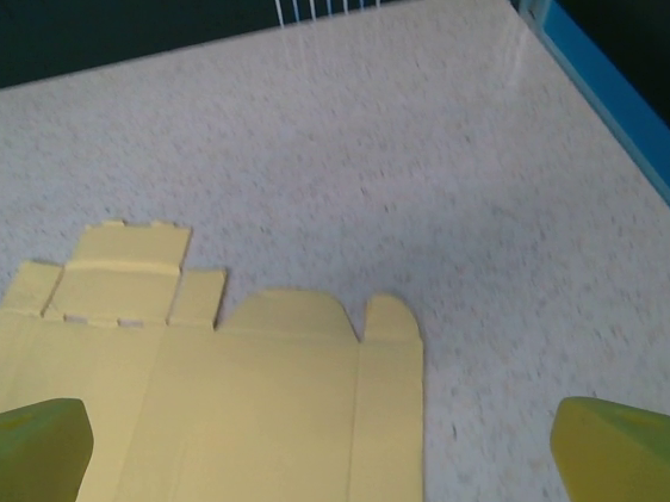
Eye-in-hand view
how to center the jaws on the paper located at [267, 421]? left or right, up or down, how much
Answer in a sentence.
It needs 3.1 centimeters left and 15.5 centimeters down.

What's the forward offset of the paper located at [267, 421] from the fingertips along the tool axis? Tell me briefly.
Estimated 14.6 centimeters.

